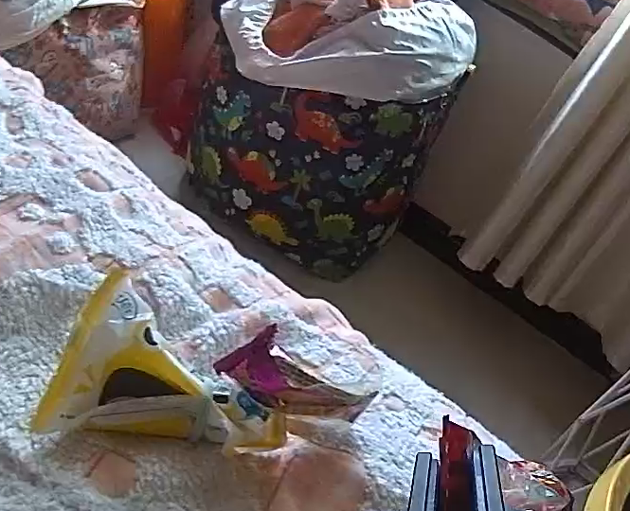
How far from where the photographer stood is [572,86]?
3.665ft

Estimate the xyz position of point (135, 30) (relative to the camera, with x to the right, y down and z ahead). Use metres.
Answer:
(-0.446, -0.536, 1.280)

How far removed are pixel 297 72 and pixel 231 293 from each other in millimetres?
754

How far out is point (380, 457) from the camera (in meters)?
0.28

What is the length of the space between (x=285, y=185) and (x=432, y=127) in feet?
1.04

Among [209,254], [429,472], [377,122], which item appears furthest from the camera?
[377,122]

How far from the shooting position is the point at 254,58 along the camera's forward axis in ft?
3.27

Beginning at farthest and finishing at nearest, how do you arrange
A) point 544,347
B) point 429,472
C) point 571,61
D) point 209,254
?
point 544,347, point 571,61, point 209,254, point 429,472

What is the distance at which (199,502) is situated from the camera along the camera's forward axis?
0.734ft

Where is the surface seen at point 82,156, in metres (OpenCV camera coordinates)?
(-0.159, -0.069, 0.372)

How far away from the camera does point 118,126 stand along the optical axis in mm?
1360

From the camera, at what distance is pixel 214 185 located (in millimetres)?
1249

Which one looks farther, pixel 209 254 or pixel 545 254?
pixel 545 254

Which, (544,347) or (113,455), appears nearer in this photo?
(113,455)

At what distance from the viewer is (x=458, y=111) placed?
1.36m

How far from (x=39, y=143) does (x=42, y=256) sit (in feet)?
0.41

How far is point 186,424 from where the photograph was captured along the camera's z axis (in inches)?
9.49

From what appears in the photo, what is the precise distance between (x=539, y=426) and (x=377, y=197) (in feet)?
1.99

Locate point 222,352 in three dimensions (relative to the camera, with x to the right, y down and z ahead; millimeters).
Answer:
(-48, 48, 294)

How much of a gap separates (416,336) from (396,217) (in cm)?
26.8

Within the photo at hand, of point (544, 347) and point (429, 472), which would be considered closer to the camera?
point (429, 472)

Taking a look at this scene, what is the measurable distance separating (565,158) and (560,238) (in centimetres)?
19.8

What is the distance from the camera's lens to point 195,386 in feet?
0.78
